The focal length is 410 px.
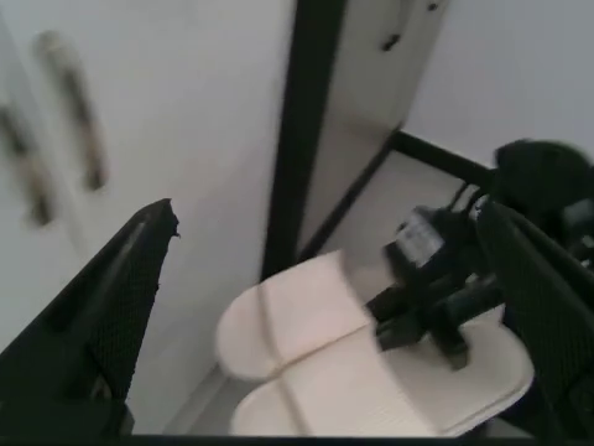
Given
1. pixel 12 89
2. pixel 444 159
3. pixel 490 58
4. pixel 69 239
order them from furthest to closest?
1. pixel 444 159
2. pixel 490 58
3. pixel 69 239
4. pixel 12 89

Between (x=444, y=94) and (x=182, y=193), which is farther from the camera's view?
(x=444, y=94)

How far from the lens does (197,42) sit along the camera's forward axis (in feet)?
1.20

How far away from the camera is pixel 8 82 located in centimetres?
22.5

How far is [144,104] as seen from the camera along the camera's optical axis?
0.33m

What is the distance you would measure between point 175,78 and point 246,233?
10.97 inches

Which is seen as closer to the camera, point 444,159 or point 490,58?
point 490,58

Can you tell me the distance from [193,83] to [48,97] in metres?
0.15

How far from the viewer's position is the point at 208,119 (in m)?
0.41

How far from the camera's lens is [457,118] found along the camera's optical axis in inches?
60.92

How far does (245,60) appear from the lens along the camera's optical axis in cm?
44.2

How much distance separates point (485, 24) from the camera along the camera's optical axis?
1330 mm

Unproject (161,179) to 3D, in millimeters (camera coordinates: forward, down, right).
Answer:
(373, -41, -126)

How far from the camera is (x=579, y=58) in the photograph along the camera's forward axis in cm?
127.9

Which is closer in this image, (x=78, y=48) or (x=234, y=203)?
(x=78, y=48)

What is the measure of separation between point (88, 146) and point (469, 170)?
1.60 meters

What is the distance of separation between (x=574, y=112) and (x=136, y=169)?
5.009ft

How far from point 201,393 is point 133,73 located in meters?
0.61

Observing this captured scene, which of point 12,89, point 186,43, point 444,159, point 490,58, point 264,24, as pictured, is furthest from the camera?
point 444,159

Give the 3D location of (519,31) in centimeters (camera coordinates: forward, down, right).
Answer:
(130.4, -62.0, 71.9)

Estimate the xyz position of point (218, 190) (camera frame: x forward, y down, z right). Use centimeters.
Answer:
(47.5, -3.9, -9.3)

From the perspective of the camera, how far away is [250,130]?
1.631 feet

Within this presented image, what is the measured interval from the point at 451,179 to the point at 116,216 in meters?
1.57
